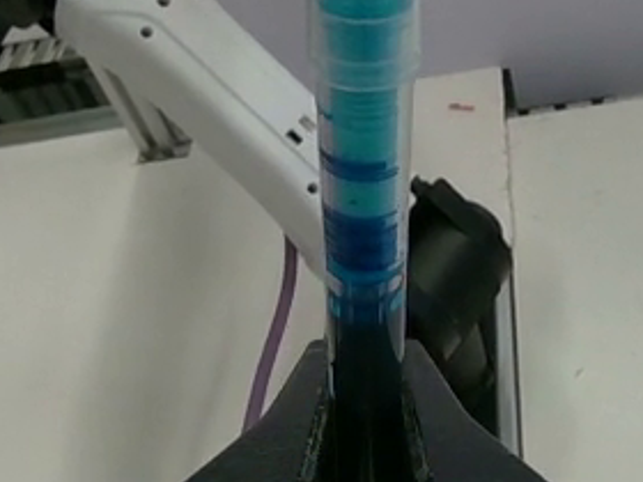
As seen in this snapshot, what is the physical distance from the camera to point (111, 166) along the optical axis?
80.4 cm

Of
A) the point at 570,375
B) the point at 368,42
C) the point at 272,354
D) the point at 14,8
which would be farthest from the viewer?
the point at 272,354

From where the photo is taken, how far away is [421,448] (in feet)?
0.327

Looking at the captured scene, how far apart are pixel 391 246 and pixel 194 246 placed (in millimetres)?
608

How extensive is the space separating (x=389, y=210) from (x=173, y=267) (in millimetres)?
608

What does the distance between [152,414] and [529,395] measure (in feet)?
0.814

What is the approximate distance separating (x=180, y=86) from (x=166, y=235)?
1.019 ft

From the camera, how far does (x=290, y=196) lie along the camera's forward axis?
1.435 ft

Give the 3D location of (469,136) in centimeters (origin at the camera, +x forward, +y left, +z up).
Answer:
(69.3, -11.5, 8.1)

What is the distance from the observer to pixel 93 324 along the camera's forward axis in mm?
682

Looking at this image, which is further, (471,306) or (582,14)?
(582,14)

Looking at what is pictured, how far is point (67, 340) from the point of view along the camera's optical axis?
0.679 meters

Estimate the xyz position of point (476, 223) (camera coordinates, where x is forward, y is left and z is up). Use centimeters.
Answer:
(45.6, -7.9, 0.9)

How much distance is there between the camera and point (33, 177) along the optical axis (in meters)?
0.827

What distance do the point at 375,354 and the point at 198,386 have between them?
51.6 cm

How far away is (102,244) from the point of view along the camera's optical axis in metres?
0.737

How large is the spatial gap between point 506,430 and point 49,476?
299 millimetres

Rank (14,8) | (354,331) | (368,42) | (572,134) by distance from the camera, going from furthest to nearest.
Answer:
(572,134)
(14,8)
(354,331)
(368,42)

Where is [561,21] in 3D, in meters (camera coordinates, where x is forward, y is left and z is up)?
(0.693, -0.188, 0.171)

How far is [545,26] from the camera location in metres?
0.698

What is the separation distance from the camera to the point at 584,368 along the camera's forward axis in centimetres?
54.0

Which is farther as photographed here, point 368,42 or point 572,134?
point 572,134

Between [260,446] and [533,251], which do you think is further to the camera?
[533,251]
